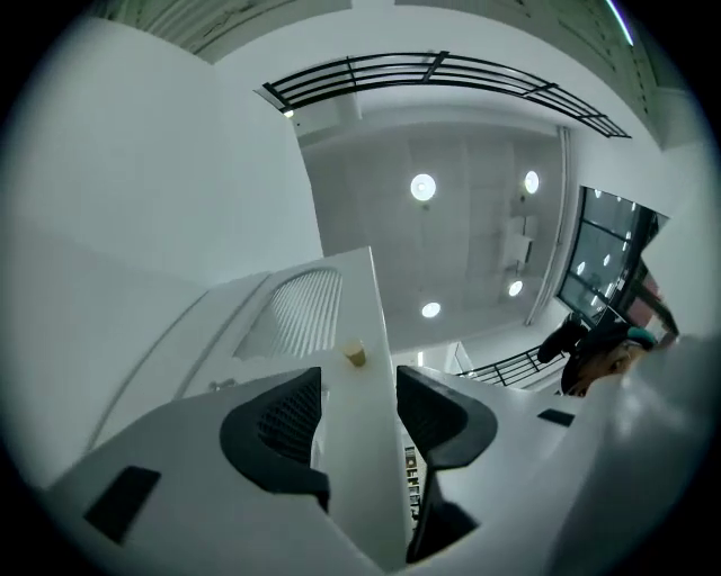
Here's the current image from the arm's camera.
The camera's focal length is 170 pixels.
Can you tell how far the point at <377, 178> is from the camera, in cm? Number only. 354.1
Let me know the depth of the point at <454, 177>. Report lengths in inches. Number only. 131.8
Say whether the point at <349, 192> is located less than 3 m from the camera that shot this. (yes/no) no
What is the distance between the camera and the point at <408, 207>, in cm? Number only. 390.0
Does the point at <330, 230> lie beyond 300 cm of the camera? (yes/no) yes
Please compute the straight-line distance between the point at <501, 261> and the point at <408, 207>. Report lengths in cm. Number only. 345.2
